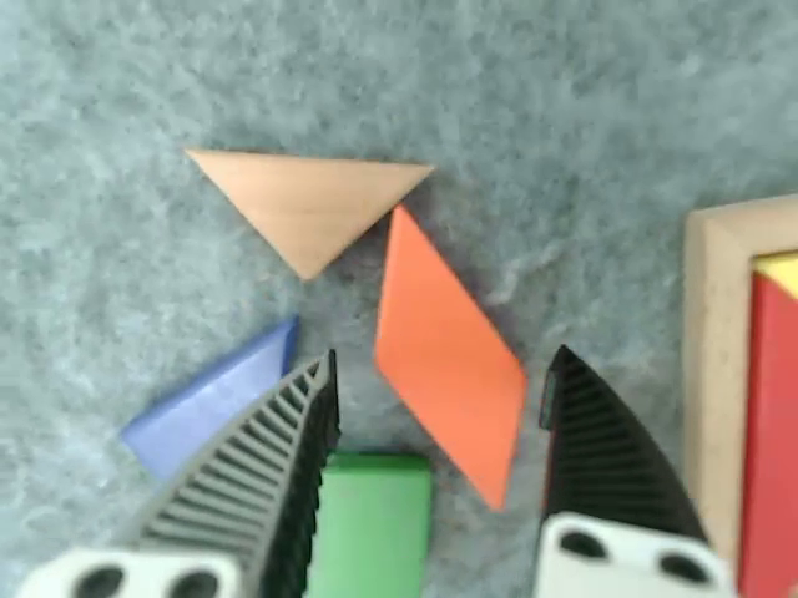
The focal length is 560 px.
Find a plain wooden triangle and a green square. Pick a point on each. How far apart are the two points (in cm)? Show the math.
Plain wooden triangle: at (309, 203), depth ≈ 10.7 cm
Green square: at (372, 525), depth ≈ 12.7 cm
Gap across the image ≈ 7.0 cm
Depth gap = 12.7 − 10.7 = 2.0 cm
Distance = √(gap across the image² + depth gap²) = √(7.0² + 2.0²) = 7.3 cm
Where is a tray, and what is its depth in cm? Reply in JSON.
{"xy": [711, 375], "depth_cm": 11.8}
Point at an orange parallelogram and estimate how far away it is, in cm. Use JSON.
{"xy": [449, 355], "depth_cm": 11.1}
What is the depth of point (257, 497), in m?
0.08
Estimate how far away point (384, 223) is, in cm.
11.7
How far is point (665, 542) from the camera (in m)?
0.07
